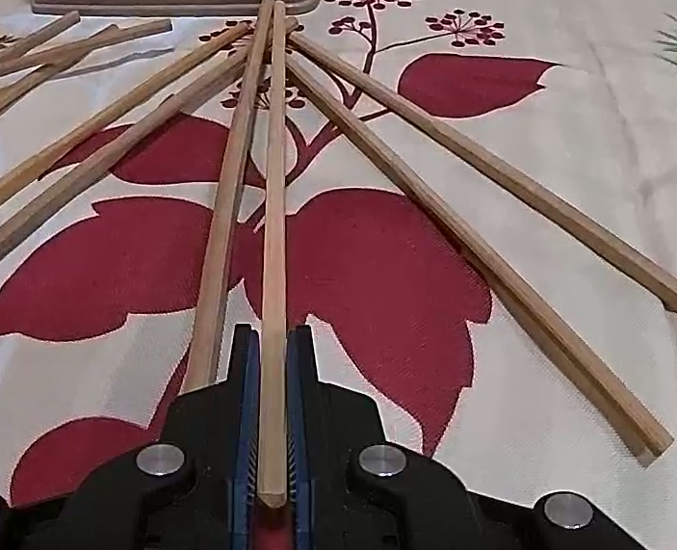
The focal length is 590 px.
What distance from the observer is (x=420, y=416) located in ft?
0.46

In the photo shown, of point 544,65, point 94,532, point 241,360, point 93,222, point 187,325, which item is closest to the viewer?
point 94,532

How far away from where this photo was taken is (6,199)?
189 mm

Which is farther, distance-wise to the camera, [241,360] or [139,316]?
[139,316]

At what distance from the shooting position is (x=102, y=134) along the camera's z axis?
217mm

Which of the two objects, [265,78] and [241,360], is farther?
[265,78]

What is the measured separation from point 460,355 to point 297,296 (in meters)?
0.05

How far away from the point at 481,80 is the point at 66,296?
0.19m

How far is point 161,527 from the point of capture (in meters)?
0.07

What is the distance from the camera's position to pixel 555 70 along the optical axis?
254 mm

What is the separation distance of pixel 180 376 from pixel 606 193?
0.15 meters

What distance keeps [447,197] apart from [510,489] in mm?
100

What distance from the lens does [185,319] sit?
6.29 inches

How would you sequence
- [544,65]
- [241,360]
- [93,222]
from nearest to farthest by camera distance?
1. [241,360]
2. [93,222]
3. [544,65]

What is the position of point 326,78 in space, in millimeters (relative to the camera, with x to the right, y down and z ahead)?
(-4, -85, 248)

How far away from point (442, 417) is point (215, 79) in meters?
0.17

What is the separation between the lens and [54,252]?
0.17m

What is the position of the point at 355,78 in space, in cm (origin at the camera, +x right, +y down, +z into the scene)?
(0.8, -8.2, 24.1)

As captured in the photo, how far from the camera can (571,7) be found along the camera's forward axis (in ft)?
1.02

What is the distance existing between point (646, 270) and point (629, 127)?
0.289 ft

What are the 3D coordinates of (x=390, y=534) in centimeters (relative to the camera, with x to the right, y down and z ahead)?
(0.7, 3.3, 7.1)

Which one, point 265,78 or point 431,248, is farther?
point 265,78

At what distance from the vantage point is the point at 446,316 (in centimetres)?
16.1
